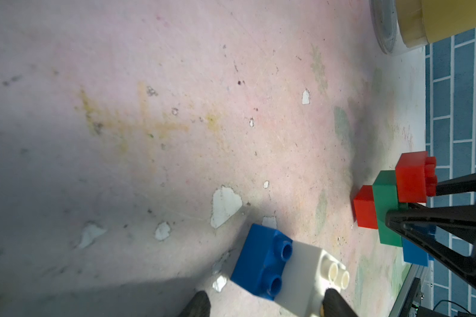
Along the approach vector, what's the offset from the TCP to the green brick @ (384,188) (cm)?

Roughly 9.3 cm ahead of the tips.

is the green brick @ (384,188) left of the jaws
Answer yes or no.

no

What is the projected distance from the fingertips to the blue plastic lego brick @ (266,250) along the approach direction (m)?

Looks like 0.011 m.

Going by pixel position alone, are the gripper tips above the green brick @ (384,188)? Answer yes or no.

No.

